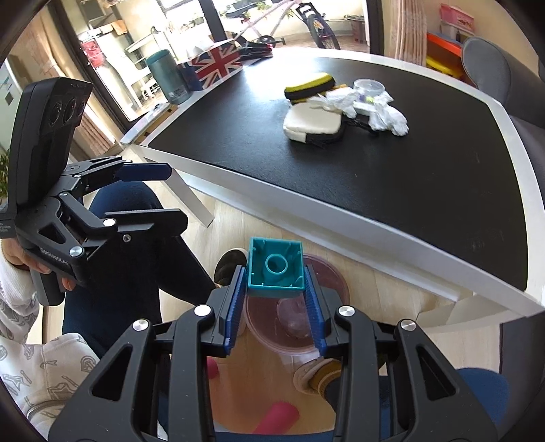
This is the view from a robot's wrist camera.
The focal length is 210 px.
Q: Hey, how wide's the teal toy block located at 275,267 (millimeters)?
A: 31 mm
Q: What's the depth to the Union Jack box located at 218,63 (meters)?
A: 0.427 m
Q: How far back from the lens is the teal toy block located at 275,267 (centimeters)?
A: 11.9 cm
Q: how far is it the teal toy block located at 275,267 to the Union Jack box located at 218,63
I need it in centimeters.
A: 55.9 cm
